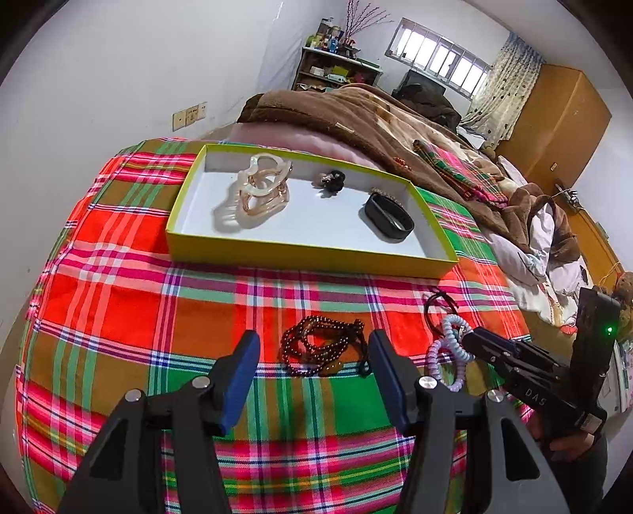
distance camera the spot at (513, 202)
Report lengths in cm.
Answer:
69.0 centimetres
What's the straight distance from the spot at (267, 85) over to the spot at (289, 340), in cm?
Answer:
190.5 centimetres
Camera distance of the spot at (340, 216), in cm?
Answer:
26.2 centimetres
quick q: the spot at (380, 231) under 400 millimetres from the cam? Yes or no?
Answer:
Yes
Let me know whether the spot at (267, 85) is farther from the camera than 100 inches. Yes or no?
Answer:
No
